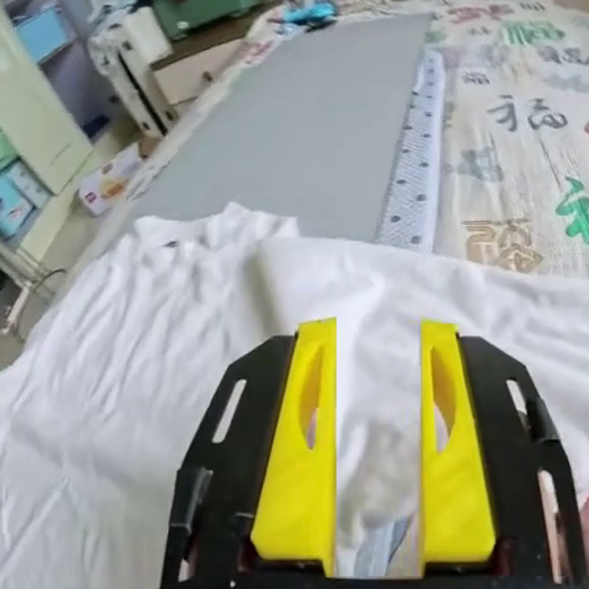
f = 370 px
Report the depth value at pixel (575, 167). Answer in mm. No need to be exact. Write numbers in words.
Four hundred sixty millimetres
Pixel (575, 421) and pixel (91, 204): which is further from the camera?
Pixel (91, 204)
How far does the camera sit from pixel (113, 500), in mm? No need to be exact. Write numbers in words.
Three hundred seventy-six millimetres
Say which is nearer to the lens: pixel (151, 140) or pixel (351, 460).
Pixel (351, 460)
